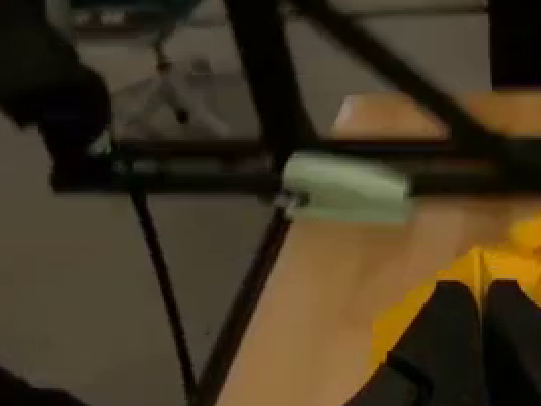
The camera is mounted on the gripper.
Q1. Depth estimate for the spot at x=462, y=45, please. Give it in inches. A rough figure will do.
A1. 84

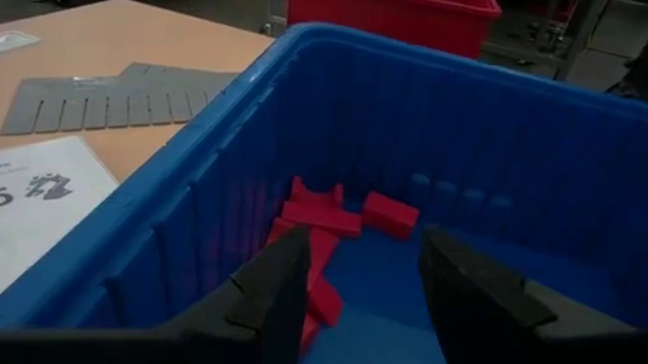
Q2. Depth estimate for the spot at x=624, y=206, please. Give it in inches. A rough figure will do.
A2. 15

